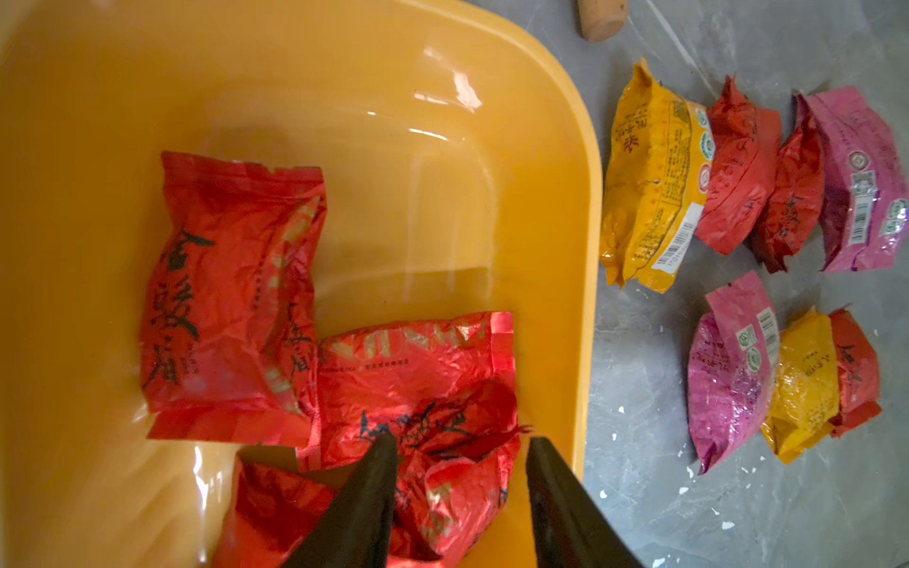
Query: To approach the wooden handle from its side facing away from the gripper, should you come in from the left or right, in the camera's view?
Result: Right.
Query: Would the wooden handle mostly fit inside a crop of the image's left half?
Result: No.
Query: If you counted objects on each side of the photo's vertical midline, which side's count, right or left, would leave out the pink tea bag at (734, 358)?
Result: Left.
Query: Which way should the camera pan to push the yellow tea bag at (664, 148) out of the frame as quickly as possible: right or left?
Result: Left.
